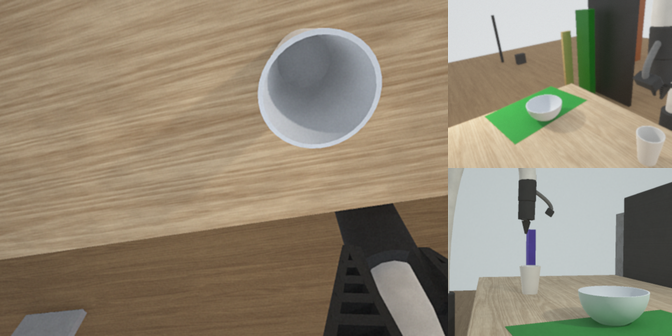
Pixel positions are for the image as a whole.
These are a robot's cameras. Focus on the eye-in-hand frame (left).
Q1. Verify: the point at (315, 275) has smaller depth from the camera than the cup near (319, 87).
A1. nope

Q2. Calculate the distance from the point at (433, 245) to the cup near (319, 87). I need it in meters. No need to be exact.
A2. Best guess: 1.24m.

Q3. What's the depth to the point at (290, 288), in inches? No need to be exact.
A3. I'd estimate 55in.

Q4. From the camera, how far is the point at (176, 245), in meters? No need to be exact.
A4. It's 1.32m away.

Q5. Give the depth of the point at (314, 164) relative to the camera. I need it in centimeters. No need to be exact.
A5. The point at (314, 164) sits about 30cm away.

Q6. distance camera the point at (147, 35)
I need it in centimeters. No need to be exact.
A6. 26cm from the camera.

